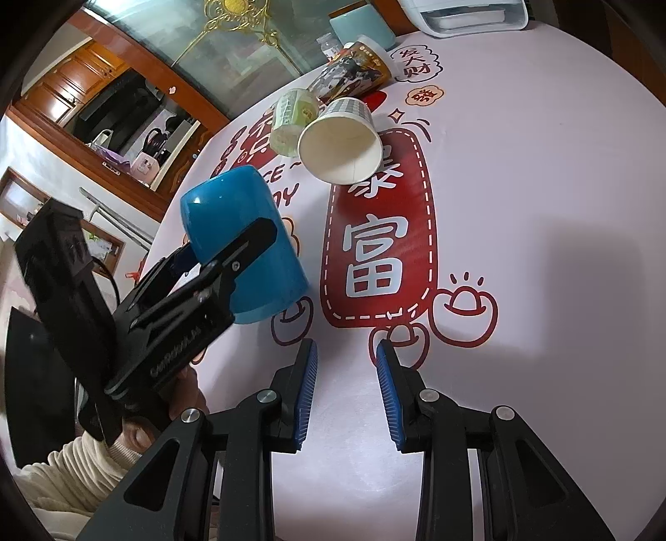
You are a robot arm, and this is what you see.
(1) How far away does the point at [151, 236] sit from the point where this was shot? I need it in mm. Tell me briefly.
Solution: It's roughly 1333 millimeters from the lens.
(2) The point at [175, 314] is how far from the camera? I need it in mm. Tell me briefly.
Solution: Estimated at 101 millimeters.
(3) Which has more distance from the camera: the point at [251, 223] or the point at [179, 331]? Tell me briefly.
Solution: The point at [251, 223], it's more distant.
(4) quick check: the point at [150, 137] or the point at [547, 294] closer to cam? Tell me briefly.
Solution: I'd say the point at [547, 294].
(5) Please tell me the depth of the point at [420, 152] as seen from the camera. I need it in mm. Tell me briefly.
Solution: 205 millimeters.
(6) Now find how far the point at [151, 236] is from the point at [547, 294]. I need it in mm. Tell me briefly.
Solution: approx 1900 millimeters
